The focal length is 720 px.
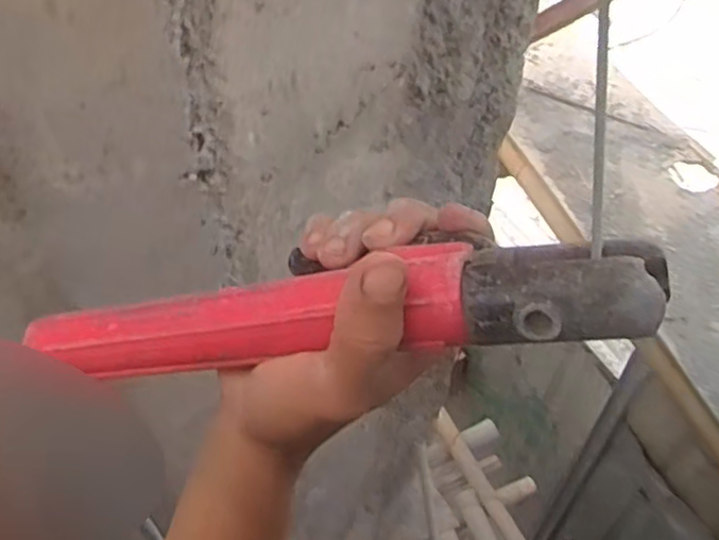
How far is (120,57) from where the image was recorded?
0.543 metres

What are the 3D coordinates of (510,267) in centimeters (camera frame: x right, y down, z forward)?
(4.9, -0.1, 23.4)

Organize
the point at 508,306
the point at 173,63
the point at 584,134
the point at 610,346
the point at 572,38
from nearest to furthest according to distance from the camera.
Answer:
1. the point at 508,306
2. the point at 173,63
3. the point at 584,134
4. the point at 572,38
5. the point at 610,346

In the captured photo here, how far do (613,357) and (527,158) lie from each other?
1.442m

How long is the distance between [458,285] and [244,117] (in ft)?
1.547

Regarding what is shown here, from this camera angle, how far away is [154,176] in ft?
2.121

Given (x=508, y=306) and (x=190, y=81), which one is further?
(x=190, y=81)

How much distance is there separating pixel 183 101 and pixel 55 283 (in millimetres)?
246

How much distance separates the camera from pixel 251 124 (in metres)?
0.678

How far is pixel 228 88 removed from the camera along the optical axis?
62.9cm

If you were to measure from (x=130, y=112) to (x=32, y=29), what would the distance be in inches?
3.94

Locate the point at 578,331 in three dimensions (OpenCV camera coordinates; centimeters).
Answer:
(6.9, 1.9, 22.5)

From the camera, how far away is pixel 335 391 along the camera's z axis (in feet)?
0.806

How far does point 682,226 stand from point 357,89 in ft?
2.928

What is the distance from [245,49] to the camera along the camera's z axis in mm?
619

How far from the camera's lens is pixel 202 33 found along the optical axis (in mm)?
575

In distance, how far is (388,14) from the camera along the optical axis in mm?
745

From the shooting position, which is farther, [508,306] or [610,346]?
[610,346]

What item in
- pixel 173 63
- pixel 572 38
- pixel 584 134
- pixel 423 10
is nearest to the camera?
pixel 173 63

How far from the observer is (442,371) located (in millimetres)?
1628

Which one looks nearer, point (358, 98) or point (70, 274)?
point (70, 274)

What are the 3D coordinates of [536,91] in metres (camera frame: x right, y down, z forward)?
(0.414, -0.416, 1.673)

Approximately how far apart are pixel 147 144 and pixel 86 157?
1.99 inches
